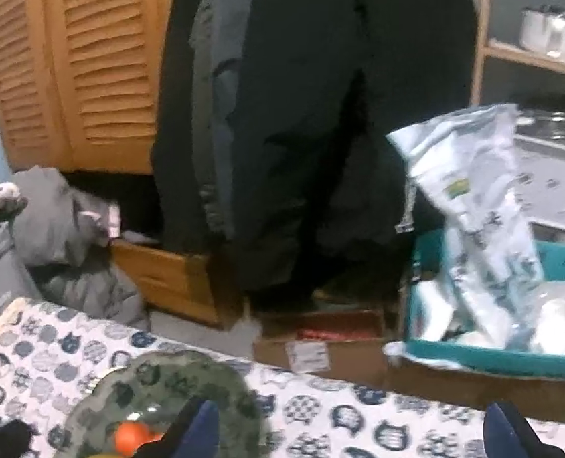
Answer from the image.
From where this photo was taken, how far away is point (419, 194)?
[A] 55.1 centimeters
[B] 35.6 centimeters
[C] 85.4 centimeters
[A]

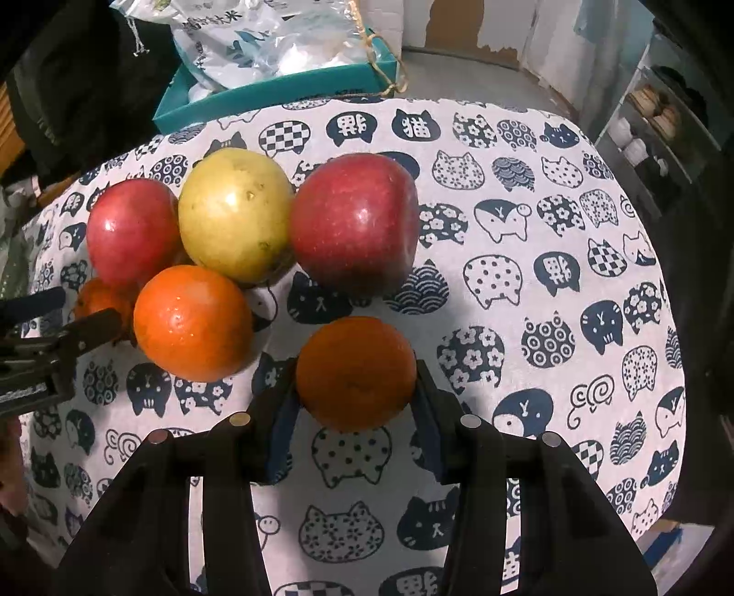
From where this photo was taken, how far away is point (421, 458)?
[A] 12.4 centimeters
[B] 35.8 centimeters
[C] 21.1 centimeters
[A]

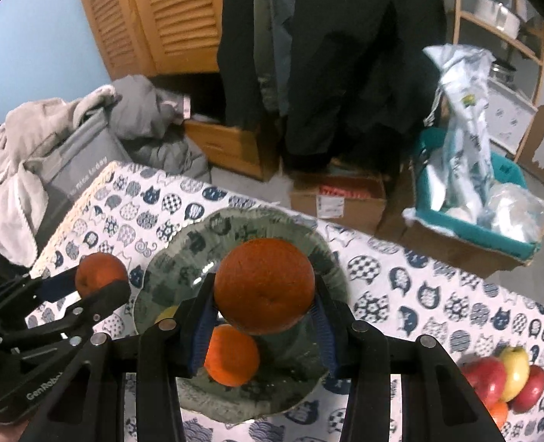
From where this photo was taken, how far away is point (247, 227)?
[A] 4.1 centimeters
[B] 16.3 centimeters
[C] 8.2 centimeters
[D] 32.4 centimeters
[D]

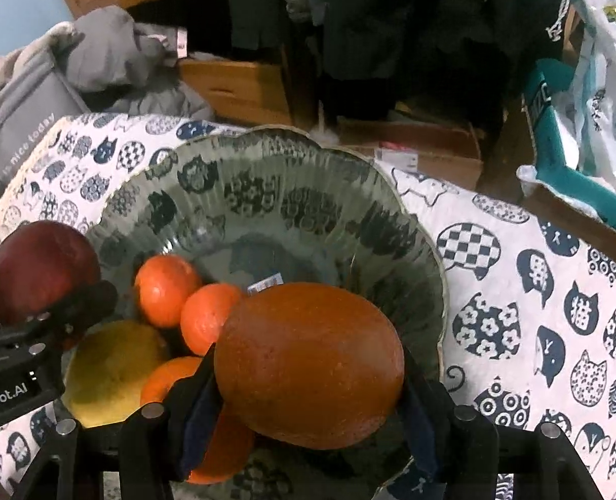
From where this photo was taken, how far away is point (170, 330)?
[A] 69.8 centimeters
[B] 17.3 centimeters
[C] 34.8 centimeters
[B]

